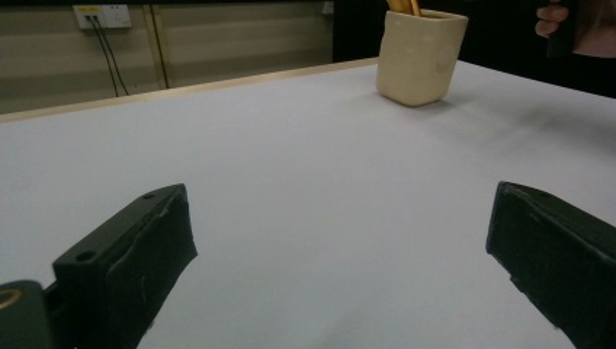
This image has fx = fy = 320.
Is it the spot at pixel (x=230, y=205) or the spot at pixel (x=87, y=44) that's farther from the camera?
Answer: The spot at pixel (x=87, y=44)
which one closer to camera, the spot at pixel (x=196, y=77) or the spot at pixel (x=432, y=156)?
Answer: The spot at pixel (x=432, y=156)
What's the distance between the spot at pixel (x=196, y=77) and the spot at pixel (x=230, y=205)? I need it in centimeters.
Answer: About 143.4 centimeters
